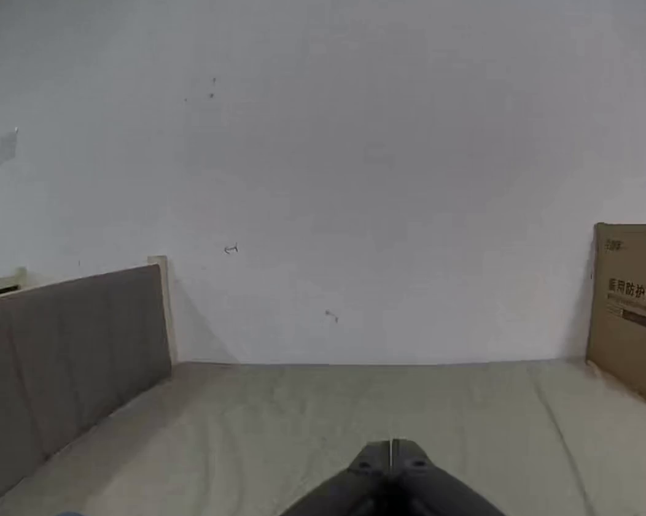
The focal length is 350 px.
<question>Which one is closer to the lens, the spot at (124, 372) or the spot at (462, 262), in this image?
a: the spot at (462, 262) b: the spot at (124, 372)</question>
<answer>b</answer>
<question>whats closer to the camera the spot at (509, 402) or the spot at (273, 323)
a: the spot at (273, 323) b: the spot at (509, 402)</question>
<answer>b</answer>
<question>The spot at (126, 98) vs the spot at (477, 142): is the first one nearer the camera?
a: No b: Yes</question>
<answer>a</answer>
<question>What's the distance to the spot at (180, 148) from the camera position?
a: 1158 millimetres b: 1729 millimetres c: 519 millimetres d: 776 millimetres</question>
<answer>a</answer>
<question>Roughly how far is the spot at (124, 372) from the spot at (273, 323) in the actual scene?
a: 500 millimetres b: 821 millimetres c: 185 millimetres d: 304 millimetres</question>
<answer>a</answer>
